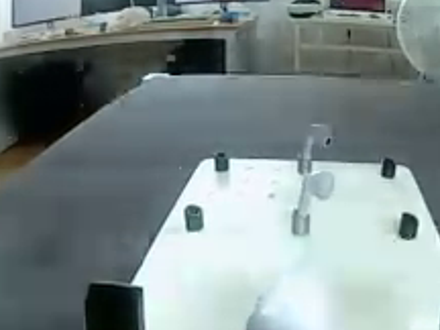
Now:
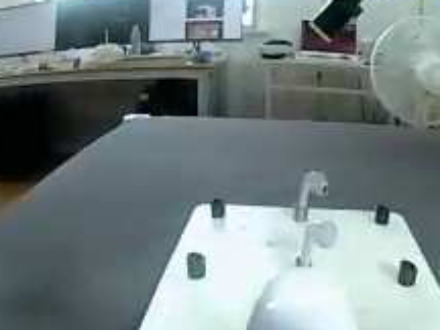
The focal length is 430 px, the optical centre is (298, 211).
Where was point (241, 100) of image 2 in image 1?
[270, 59]
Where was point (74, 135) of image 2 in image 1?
[101, 97]
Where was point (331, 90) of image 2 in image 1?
[360, 49]
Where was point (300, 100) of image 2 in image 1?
[330, 58]
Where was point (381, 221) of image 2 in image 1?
[388, 174]
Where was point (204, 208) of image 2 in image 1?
[208, 163]
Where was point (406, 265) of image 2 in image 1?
[407, 218]
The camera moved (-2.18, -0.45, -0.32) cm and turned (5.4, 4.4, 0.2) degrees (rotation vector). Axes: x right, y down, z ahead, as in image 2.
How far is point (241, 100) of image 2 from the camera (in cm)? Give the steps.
In image 1: (270, 59)
Lens distortion: too large to triangulate
Depth by eye ≈ 263.9 cm
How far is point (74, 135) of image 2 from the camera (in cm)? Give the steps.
In image 1: (101, 97)
Lens distortion: too large to triangulate
Depth by eye ≈ 272.8 cm
